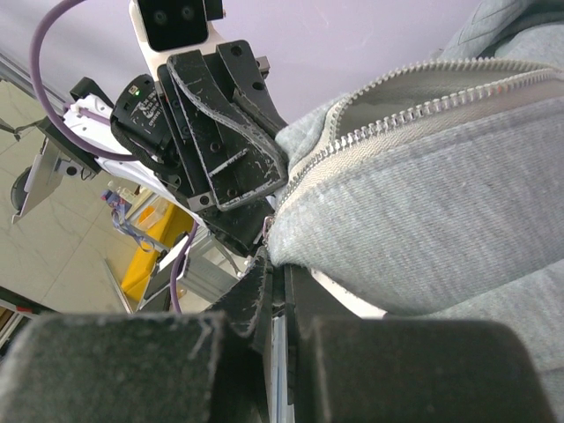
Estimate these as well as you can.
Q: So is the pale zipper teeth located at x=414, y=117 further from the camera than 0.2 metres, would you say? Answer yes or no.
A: No
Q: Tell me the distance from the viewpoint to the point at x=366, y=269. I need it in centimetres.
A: 10.9
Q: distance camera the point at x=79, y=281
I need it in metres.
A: 2.496
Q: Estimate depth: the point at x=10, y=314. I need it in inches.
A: 86.1
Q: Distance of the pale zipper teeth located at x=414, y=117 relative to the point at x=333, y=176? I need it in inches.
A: 1.2
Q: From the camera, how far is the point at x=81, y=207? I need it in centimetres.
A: 262.6
